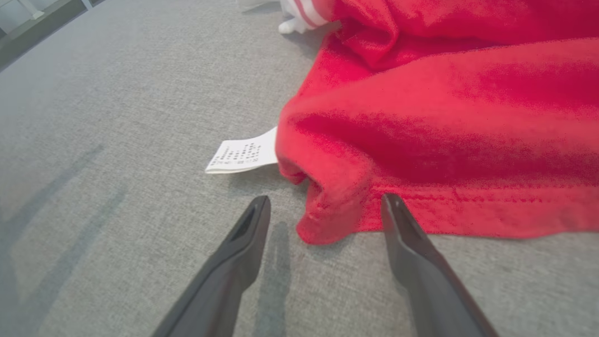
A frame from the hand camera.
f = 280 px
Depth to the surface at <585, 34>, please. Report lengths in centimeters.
9.6 centimeters.

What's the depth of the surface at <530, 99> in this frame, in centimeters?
9.5 centimeters.

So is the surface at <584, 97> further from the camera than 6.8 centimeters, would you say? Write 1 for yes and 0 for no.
1

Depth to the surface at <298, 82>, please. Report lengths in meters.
0.159 meters.

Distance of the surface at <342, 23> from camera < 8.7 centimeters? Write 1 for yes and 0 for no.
0

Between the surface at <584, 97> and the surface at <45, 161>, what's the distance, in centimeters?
29.9 centimeters.

